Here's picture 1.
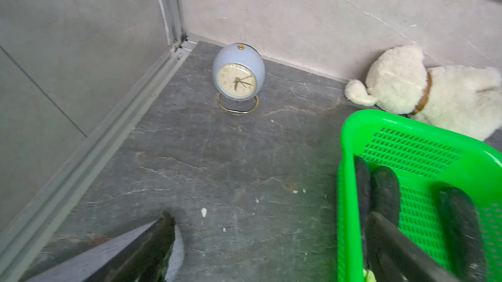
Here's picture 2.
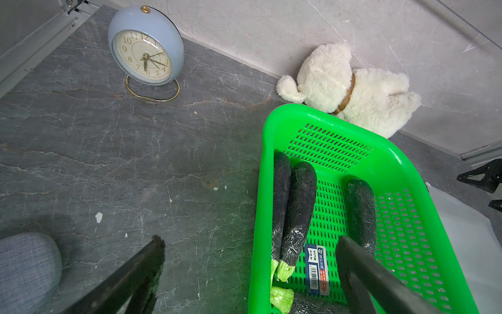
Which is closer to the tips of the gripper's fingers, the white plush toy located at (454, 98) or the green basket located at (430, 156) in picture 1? the green basket
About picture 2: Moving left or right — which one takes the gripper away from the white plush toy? left
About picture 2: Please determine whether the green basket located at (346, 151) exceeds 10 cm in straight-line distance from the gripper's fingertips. yes
